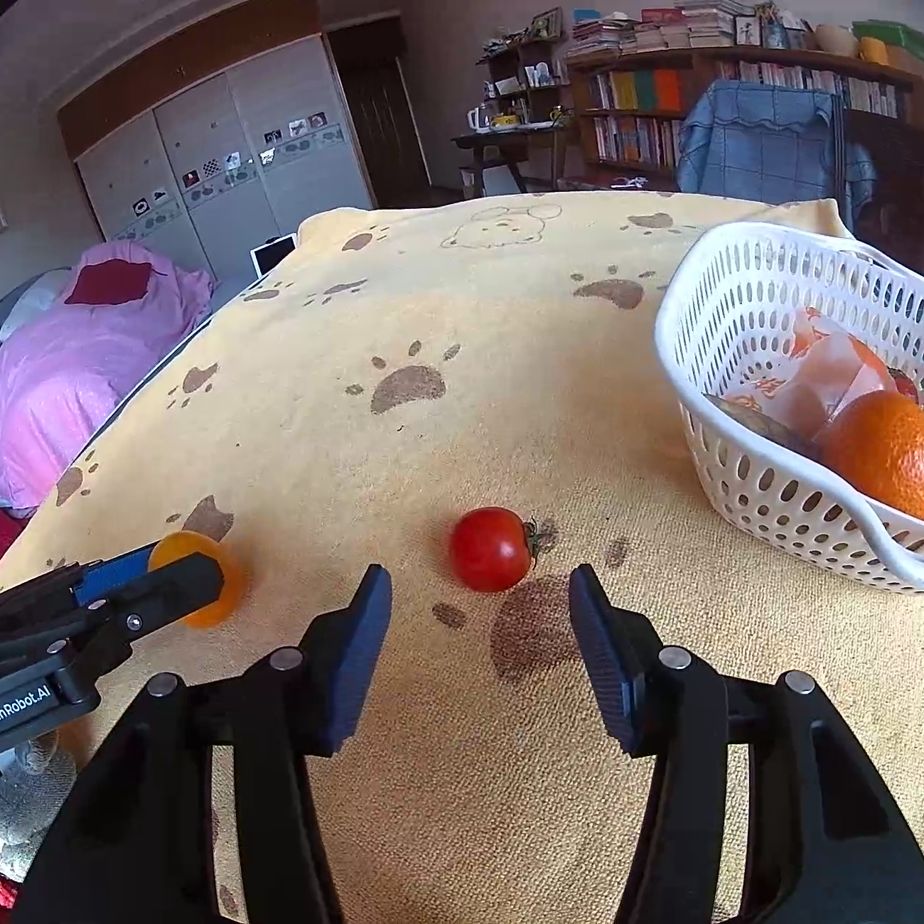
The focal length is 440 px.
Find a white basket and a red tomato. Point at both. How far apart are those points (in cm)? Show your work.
White basket: at (752, 455), depth ≈ 8.2 cm
Red tomato: at (490, 549), depth ≈ 13.8 cm
Offset in the image plane ≈ 6.3 cm
Depth offset = 13.8 − 8.2 = 5.6 cm
Straight-line distance = √(offset in the image plane² + depth offset²) = √(6.3² + 5.6²) = 8.4 cm
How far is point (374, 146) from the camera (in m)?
4.005
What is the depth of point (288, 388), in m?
0.275
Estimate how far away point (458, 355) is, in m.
0.250
